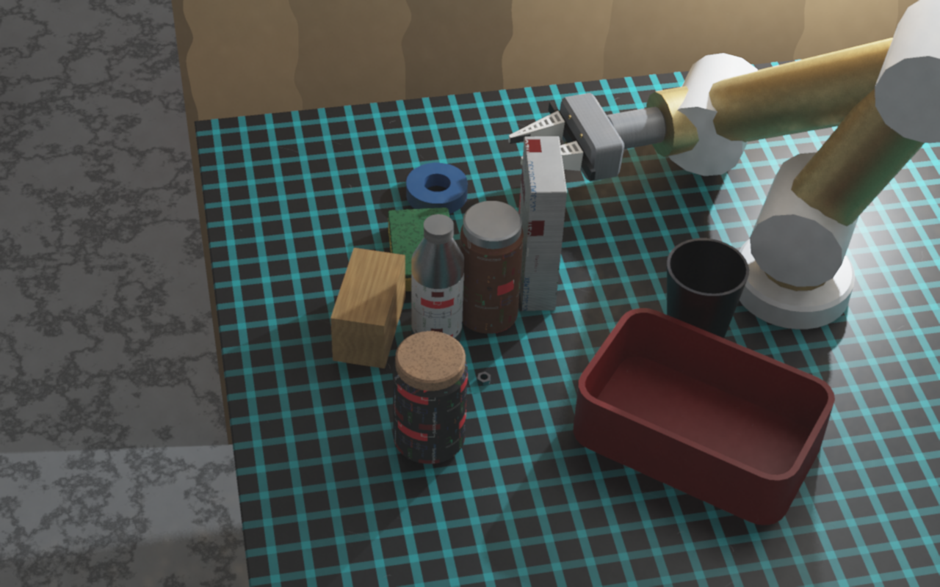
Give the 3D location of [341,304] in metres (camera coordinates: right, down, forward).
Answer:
(-0.133, 0.011, 1.635)

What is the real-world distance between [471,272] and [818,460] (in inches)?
15.69

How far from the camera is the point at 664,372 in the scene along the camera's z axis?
5.464 feet

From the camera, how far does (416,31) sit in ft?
6.79

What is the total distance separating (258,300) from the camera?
67.96 inches

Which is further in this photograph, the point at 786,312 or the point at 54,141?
the point at 54,141

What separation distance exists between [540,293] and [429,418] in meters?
0.25

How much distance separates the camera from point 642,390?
164.7cm

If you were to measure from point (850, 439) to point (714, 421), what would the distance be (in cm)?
13.8

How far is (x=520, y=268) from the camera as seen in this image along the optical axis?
5.430 feet

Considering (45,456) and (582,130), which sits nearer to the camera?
(582,130)

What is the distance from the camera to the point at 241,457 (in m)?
1.57

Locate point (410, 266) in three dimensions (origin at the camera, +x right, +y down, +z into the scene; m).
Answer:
(-0.064, -0.029, 1.731)

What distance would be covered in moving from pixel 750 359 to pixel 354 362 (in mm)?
410

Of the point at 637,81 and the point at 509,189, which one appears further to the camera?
the point at 637,81

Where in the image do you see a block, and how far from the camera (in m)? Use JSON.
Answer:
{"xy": [368, 307], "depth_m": 1.633}

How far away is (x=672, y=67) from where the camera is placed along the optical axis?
219.8 cm

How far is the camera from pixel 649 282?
5.781 feet
